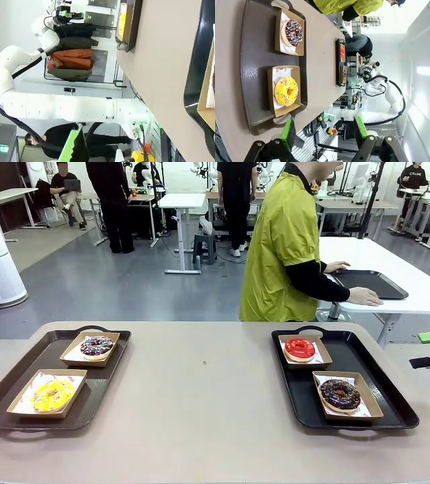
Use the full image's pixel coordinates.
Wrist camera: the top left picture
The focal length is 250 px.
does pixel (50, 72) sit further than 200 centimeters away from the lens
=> yes
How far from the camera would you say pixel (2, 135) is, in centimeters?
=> 433.1 centimeters
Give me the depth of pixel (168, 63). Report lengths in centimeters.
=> 58.9 centimeters
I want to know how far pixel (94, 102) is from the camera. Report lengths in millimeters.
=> 1072 millimeters
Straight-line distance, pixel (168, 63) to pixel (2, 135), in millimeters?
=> 4416 millimeters
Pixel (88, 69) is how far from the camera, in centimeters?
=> 429.6 centimeters
